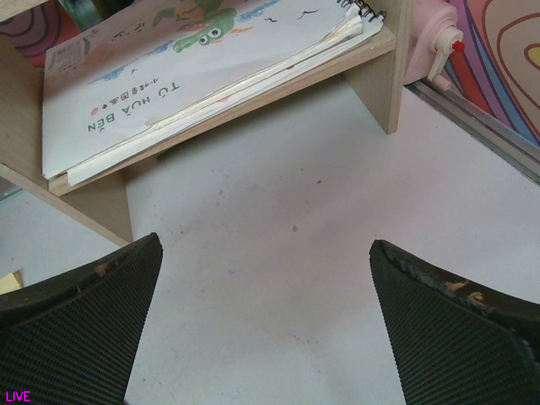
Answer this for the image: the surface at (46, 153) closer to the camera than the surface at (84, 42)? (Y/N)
Y.
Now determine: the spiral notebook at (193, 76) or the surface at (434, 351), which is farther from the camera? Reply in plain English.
Of the spiral notebook at (193, 76) and the surface at (434, 351), the one farther from the camera is the spiral notebook at (193, 76).
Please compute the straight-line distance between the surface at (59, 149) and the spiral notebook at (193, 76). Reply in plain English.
Measured point to point, the surface at (59, 149) and the spiral notebook at (193, 76) are 13 centimeters apart.
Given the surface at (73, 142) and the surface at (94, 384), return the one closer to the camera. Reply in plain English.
Between the surface at (73, 142) and the surface at (94, 384), the one closer to the camera is the surface at (94, 384).
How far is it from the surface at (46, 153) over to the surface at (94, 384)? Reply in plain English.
The distance separating the surface at (46, 153) and the surface at (94, 384) is roughly 24 centimeters.
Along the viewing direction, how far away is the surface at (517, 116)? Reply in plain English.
Seen from the camera, the surface at (517, 116) lies at a depth of 38 centimeters.
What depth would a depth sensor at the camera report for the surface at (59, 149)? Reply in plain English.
The z-distance from the camera to the surface at (59, 149) is 27 centimeters.
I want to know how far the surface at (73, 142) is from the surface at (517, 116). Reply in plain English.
Between the surface at (73, 142) and the surface at (517, 116), the distance is 46 centimeters.
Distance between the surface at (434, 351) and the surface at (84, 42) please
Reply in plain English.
The estimated distance from the surface at (84, 42) to the surface at (434, 351) is 41 centimeters.
